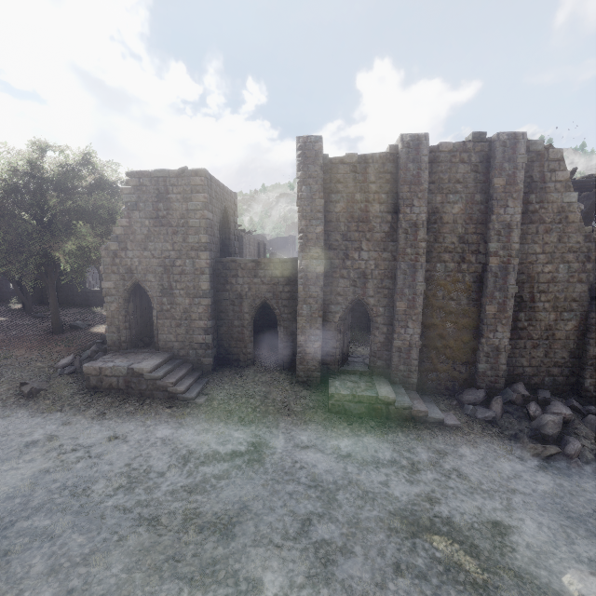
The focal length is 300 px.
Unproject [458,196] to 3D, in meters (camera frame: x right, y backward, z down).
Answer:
(7.82, -14.50, -4.92)

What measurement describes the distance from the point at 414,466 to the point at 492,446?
3892mm

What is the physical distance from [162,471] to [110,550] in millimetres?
2765

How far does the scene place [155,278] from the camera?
16.2 meters

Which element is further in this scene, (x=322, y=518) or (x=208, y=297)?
(x=208, y=297)

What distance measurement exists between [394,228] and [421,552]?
12622 millimetres

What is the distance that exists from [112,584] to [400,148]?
1826cm

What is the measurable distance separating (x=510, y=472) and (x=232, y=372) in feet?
43.8

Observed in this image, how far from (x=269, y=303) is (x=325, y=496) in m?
9.77

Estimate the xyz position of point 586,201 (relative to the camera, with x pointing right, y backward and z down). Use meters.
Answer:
(20.22, -20.91, -6.76)

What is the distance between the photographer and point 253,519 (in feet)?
30.1

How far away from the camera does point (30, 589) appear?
702 centimetres

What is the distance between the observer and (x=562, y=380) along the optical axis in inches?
595

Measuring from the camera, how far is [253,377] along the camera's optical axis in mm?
16531

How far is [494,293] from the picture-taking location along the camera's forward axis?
1452cm

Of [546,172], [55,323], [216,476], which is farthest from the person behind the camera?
[55,323]

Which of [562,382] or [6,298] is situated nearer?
[562,382]

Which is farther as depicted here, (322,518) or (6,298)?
(6,298)

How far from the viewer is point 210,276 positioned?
1628cm

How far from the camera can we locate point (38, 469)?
410 inches

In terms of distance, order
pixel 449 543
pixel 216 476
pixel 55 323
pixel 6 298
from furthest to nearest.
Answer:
pixel 6 298, pixel 55 323, pixel 216 476, pixel 449 543

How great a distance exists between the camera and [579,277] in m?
14.4

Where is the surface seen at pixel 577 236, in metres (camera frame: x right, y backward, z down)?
(13.34, -14.21, -2.95)
